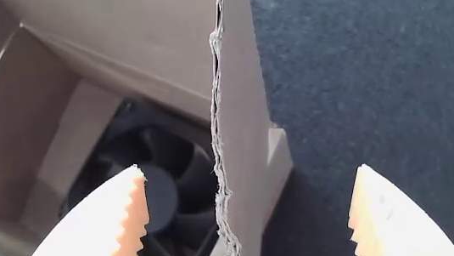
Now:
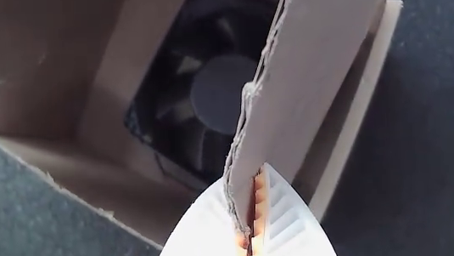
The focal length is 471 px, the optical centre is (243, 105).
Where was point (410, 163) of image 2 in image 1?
[312, 249]
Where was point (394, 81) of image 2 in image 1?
[295, 176]
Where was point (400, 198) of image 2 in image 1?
out of view
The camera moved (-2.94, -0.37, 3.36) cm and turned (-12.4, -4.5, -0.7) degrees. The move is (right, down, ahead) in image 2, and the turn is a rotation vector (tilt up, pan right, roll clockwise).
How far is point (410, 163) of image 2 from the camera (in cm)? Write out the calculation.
In image 1: (312, 249)
Lens distortion: too large to triangulate
Estimated depth ~ 24.1 cm
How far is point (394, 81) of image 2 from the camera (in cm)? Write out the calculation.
In image 1: (295, 176)
Lens distortion: too large to triangulate
Estimated depth ~ 24.9 cm
